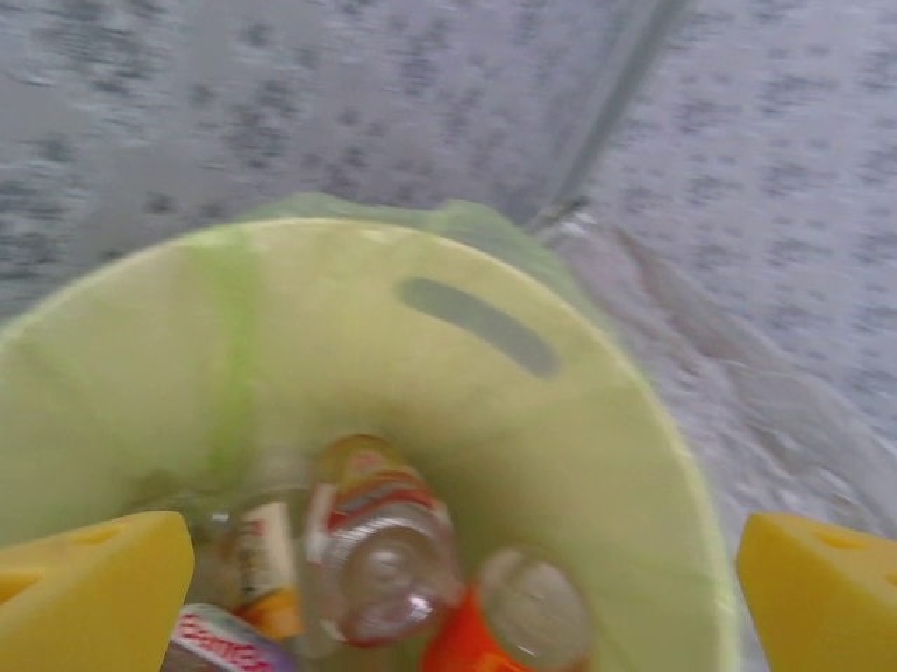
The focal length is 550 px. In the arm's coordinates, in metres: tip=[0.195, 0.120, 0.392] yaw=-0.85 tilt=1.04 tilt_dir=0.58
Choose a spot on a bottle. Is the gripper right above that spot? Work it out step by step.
Bottle: pixel (381, 559)
Where the gripper would land: (371, 633)
Gap right in the picture: about 0.002 m
Gap up in the picture: about 0.028 m
Picture right, in the arm's axes = (cos(yaw), sin(yaw)) = (cos(-0.85), sin(-0.85)) = (0.660, -0.751)
Picture up, in the arm's axes = (-sin(yaw), cos(yaw)) = (0.751, 0.660)
Move = gap right * picture right + gap up * picture up = 0.002 * (0.660, -0.751) + 0.028 * (0.751, 0.660) = (0.022, 0.017) m
Goal = tip + move = (0.195, 0.120) + (0.022, 0.017) = (0.217, 0.137) m
Distance to move = sqrt(0.022^2 + 0.017^2) = 0.028 m
Lined up (within 0.02 m)? 0.028 >= 0.02, so no
